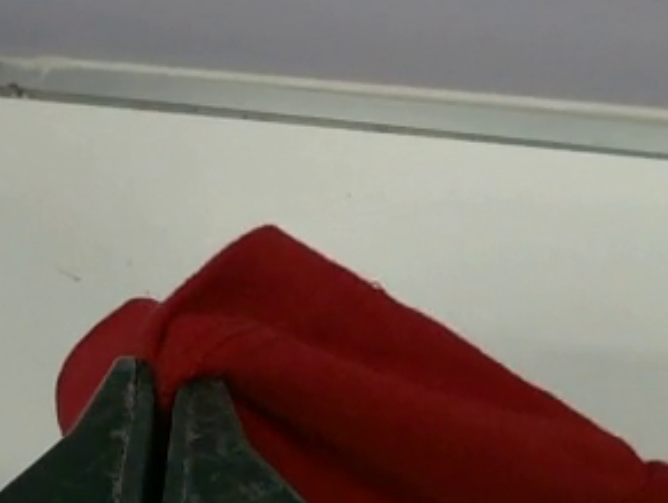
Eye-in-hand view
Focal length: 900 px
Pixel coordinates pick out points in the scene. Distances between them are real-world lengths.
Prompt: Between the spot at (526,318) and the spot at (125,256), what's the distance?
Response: Around 252 mm

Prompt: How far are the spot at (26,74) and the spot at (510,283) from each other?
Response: Around 383 mm

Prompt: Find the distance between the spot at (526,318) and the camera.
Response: Around 545 mm

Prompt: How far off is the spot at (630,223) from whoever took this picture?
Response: Around 569 mm

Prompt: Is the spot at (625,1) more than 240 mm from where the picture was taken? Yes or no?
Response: Yes

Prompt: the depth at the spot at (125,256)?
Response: Around 575 mm

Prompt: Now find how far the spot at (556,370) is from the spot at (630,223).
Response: Around 106 mm

